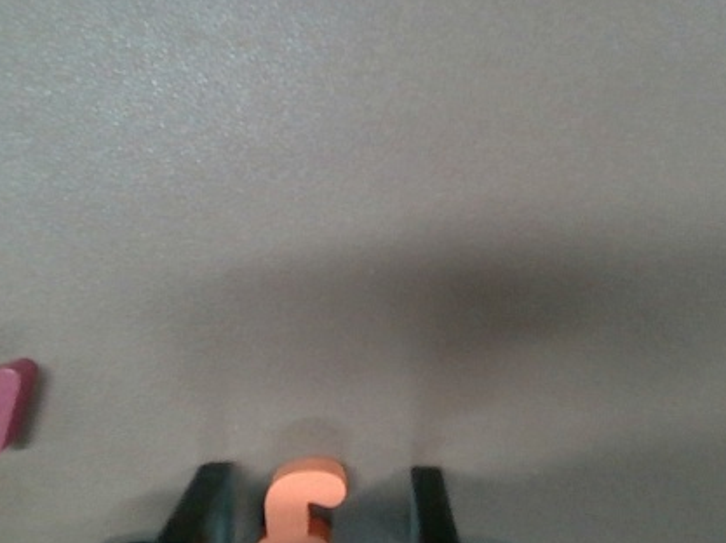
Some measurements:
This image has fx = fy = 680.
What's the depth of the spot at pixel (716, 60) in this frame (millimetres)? 141
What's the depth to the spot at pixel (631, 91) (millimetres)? 142
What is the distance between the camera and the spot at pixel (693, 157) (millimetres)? 144
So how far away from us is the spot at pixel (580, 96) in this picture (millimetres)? 143
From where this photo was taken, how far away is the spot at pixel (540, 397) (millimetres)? 152
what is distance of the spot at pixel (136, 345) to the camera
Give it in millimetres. 151
